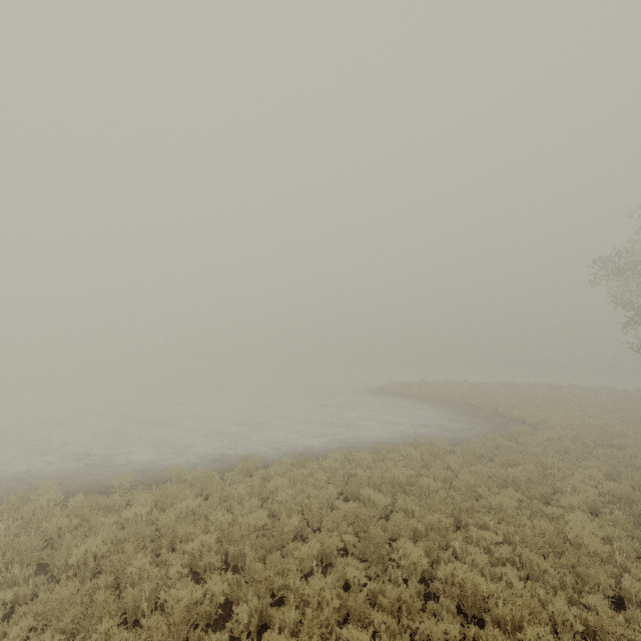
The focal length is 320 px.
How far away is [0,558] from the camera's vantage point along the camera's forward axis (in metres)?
6.04

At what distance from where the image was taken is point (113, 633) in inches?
179

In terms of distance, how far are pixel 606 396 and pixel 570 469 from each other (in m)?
22.1

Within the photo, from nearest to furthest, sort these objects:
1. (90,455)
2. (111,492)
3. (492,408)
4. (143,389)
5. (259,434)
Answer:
(111,492), (90,455), (259,434), (492,408), (143,389)

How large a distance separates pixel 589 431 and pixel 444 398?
35.1 ft

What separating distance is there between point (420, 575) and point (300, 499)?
350 cm

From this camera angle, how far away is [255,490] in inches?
345

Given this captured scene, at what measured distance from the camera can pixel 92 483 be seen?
32.7ft

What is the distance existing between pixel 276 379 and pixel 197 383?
9.14 metres

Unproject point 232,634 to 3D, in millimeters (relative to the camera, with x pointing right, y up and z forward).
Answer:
(-1337, -4791, 4891)

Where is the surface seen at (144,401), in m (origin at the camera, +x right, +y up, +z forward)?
(-12.77, -5.86, 23.28)

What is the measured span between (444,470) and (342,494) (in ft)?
11.9

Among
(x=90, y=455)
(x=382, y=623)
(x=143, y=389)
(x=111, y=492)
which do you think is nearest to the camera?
(x=382, y=623)

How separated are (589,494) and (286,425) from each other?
12.9 m

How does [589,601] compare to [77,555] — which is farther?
[77,555]

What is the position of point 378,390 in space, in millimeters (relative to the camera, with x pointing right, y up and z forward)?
(5531, -6685, 30781)

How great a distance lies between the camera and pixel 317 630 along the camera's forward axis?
4.58 metres

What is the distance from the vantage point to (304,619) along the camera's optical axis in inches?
208

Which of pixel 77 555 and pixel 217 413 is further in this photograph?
pixel 217 413

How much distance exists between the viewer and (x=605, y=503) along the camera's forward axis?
9.27 m

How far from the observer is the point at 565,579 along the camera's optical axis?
5.97 m

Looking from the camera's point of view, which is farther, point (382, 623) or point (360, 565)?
point (360, 565)
